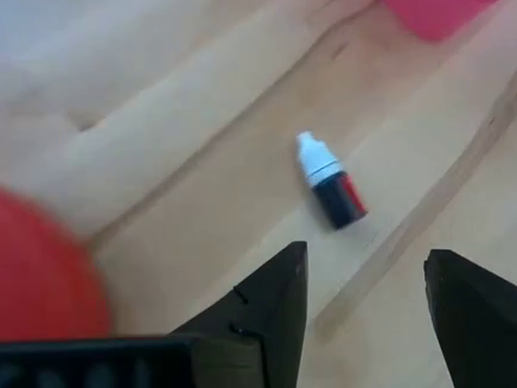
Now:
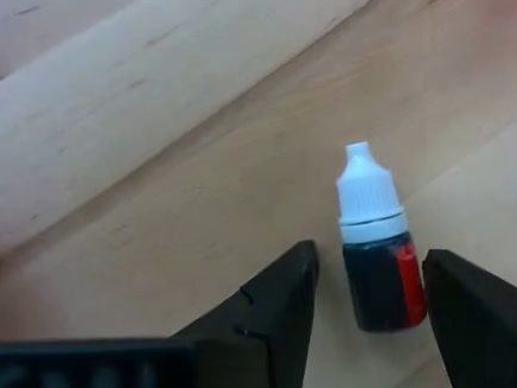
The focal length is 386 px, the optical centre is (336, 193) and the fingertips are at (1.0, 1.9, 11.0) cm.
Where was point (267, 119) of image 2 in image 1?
[252, 129]
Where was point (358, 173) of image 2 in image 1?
[309, 146]
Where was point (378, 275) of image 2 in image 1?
[333, 194]
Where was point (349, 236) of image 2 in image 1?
[313, 181]
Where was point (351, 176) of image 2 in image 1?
[305, 148]
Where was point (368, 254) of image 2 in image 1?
[325, 186]
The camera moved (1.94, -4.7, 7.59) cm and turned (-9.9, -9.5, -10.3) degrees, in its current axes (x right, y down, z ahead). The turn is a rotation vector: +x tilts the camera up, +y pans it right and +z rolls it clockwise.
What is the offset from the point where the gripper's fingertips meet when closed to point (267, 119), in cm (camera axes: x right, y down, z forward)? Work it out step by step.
Same point in image 1: (252, 129)
Lens distortion: small
With the camera's turn undone = (252, 129) rotated by (9.9, 9.5, 10.3) degrees = (334, 51)
Shift in y = 51 - 119 = -68 px
Pixels from centre = 51 - 193 = -142 px
Depth = (focal length × move down - pixels from centre × move ahead) / shift = (386 × (-4.7) - (-142) × 7.59) / (-68) = (-1814.2 - (-1077.78)) / (-68) = -736.42 / (-68) = 10.8 cm
Right of the camera = (x - centre x) × depth / focal length = (267 - 336) × 10.8 / 386 = -1.9 cm
Down from the camera = (y - centre y) × depth / focal length = (119 - 193) × 10.8 / 386 = -2.1 cm
From the fingertips = (right, down, depth) - fingertips = (-1.9, -2.1, 10.8) - (1.0, 1.9, 11.0) = (-2.9, -4.0, -0.2) cm
If I closed now, would that point be between the fingertips? no
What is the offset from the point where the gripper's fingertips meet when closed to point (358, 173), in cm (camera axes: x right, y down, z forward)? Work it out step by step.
Same point in image 1: (309, 146)
Lens distortion: small
With the camera's turn undone = (309, 146) rotated by (9.9, 9.5, 10.3) degrees = (389, 78)
Shift in y = 78 - 173 = -95 px
Pixels from centre = 78 - 193 = -115 px
Depth = (focal length × move down - pixels from centre × move ahead) / shift = (386 × (-4.7) - (-115) × 7.59) / (-95) = (-1814.2 - (-872.85)) / (-95) = -941.35 / (-95) = 9.9 cm
Right of the camera = (x - centre x) × depth / focal length = (358 - 336) × 9.9 / 386 = 0.6 cm
Down from the camera = (y - centre y) × depth / focal length = (173 - 193) × 9.9 / 386 = -0.5 cm
From the fingertips = (right, down, depth) - fingertips = (0.6, -0.5, 9.9) - (1.0, 1.9, 11.0) = (-0.4, -2.4, -1.1) cm
If I closed now, would that point be between the fingertips? no
